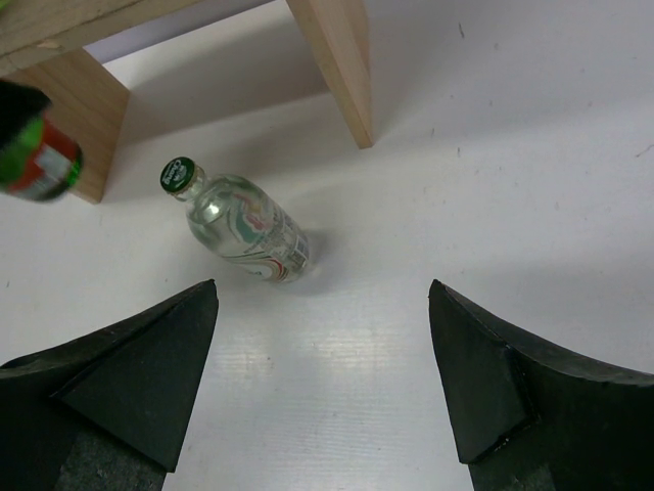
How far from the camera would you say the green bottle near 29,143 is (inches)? From the viewpoint of this photo, the green bottle near 29,143 is 10.7in away.
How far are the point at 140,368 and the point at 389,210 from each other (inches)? From the point at 140,368 to the point at 389,210 it is 12.6in.
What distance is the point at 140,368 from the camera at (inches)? Judging by eye, the point at 140,368 is 3.7in from the camera.
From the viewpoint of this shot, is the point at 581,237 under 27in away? Yes
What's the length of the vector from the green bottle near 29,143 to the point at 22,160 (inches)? The actual distance between the green bottle near 29,143 and the point at 22,160 is close to 0.5in.
